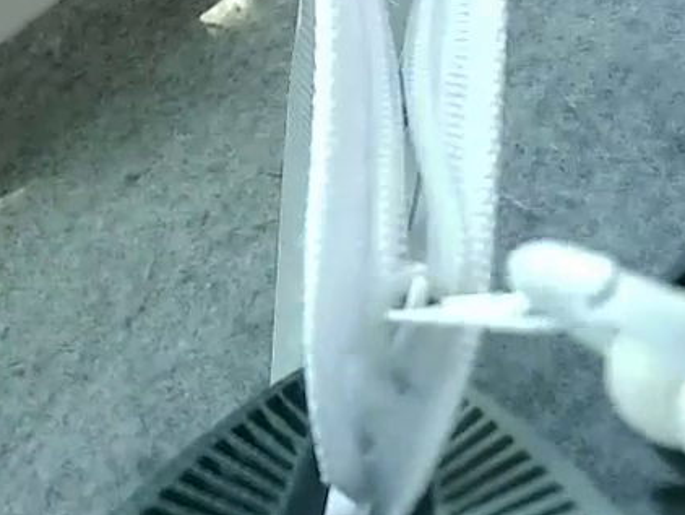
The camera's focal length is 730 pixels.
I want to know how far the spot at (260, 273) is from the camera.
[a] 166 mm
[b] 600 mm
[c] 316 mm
[c] 316 mm
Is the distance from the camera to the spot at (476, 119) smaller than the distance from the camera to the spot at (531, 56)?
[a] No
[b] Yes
[b] Yes
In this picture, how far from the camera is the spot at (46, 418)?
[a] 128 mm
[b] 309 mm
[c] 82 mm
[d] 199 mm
[b] 309 mm
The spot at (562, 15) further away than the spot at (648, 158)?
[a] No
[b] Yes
[b] Yes
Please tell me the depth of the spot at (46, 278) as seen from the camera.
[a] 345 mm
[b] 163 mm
[a] 345 mm
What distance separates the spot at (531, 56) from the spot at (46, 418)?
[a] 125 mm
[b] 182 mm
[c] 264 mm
[c] 264 mm
